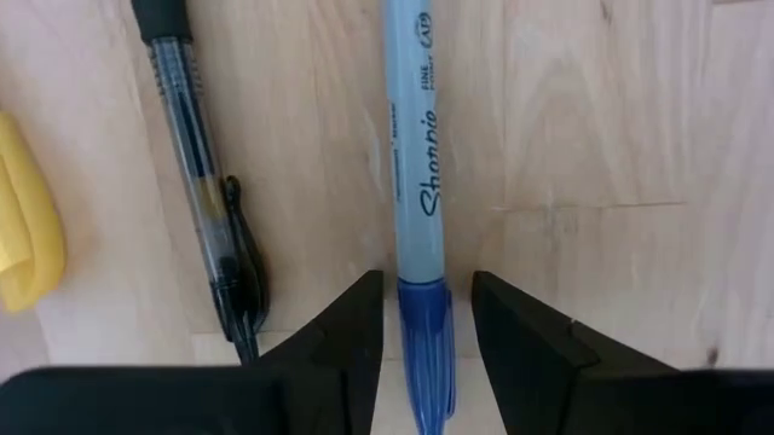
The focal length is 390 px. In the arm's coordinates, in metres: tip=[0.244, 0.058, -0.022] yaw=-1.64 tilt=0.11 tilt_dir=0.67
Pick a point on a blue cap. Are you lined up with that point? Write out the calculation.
Blue cap: pixel (426, 352)
Where the gripper would land: (426, 285)
Error right in the image: about 0.000 m
Error up in the image: about -0.010 m
Image right, in the arm's axes = (cos(yaw), sin(yaw)) = (cos(-1.64), sin(-1.64)) = (-0.069, -0.998)
Image up, in the arm's axes = (-sin(yaw), cos(yaw)) = (0.998, -0.069)
Move = error right * image right + error up * image up = 0.000 * (-0.069, -0.998) + (-0.010) * (0.998, -0.069) = (-0.010, 0.001) m
Target = tip + move = (0.244, 0.058) + (-0.010, 0.001) = (0.234, 0.059) m
Distance to move = sqrt((-0.010)^2 + 0.001^2) = 0.010 m
Lined up (within 0.02 m)? 0.010 < 0.02, so yes
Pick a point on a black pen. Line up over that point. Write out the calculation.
Black pen: pixel (200, 158)
Where the gripper would land: (426, 285)
Error right in the image: about -0.054 m
Error up in the image: about 0.036 m
Image right, in the arm's axes = (cos(yaw), sin(yaw)) = (cos(-1.64), sin(-1.64)) = (-0.069, -0.998)
Image up, in the arm's axes = (-sin(yaw), cos(yaw)) = (0.998, -0.069)
Move = error right * image right + error up * image up = -0.054 * (-0.069, -0.998) + 0.036 * (0.998, -0.069) = (0.040, 0.051) m
Target = tip + move = (0.244, 0.058) + (0.040, 0.051) = (0.284, 0.109) m
Distance to move = sqrt(0.040^2 + 0.051^2) = 0.065 m
Lined up before moving (within 0.02 m)? 0.065 >= 0.02, so no
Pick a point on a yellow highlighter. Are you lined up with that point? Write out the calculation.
Yellow highlighter: pixel (30, 230)
Where the gripper would land: (426, 285)
Error right in the image: about -0.106 m
Error up in the image: about 0.016 m
Image right, in the arm's axes = (cos(yaw), sin(yaw)) = (cos(-1.64), sin(-1.64)) = (-0.069, -0.998)
Image up, in the arm's axes = (-sin(yaw), cos(yaw)) = (0.998, -0.069)
Move = error right * image right + error up * image up = -0.106 * (-0.069, -0.998) + 0.016 * (0.998, -0.069) = (0.023, 0.105) m
Target = tip + move = (0.244, 0.058) + (0.023, 0.105) = (0.267, 0.163) m
Distance to move = sqrt(0.023^2 + 0.105^2) = 0.107 m
Lined up (within 0.02 m)? 0.107 >= 0.02, so no
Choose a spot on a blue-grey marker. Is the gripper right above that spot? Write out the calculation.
Blue-grey marker: pixel (417, 158)
Where the gripper would land: (426, 285)
Error right in the image: about -0.004 m
Error up in the image: about 0.037 m
Image right, in the arm's axes = (cos(yaw), sin(yaw)) = (cos(-1.64), sin(-1.64)) = (-0.069, -0.998)
Image up, in the arm's axes = (-sin(yaw), cos(yaw)) = (0.998, -0.069)
Move = error right * image right + error up * image up = -0.004 * (-0.069, -0.998) + 0.037 * (0.998, -0.069) = (0.037, 0.001) m
Target = tip + move = (0.244, 0.058) + (0.037, 0.001) = (0.281, 0.059) m
Distance to move = sqrt(0.037^2 + 0.001^2) = 0.037 m
Lined up (within 0.02 m)? 0.037 >= 0.02, so no
